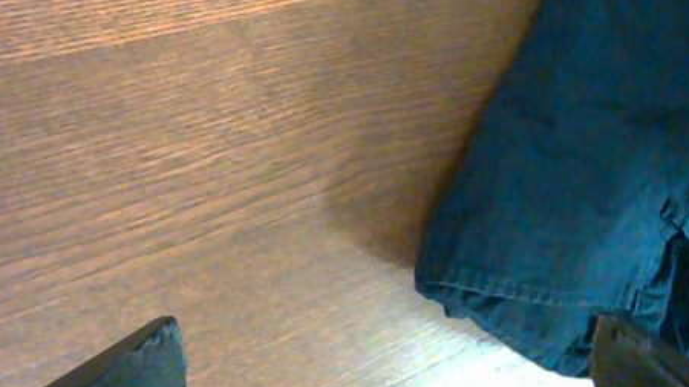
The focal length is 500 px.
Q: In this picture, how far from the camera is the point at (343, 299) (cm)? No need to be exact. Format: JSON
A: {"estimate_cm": 28}
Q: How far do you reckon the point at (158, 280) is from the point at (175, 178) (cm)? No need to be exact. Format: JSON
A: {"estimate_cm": 5}
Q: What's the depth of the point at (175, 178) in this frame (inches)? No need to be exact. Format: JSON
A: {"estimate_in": 10}
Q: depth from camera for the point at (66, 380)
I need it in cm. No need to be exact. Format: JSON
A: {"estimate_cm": 7}
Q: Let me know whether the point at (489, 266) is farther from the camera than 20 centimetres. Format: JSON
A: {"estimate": true}
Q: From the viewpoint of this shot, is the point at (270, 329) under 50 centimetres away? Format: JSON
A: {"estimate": true}
